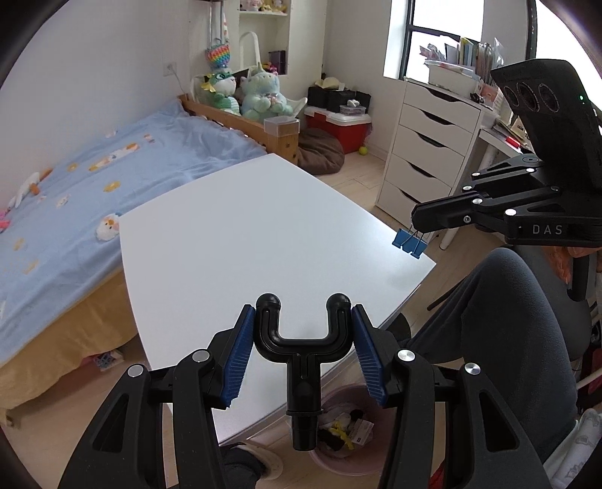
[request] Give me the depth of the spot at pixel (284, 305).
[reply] 9.0 in
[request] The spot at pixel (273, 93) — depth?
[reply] 40.2 in
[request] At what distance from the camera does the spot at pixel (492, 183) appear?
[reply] 4.9 in
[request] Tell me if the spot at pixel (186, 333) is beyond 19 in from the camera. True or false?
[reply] false
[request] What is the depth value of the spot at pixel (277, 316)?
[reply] 4.5 in
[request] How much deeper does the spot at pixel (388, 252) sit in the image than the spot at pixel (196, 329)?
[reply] 3.2 in
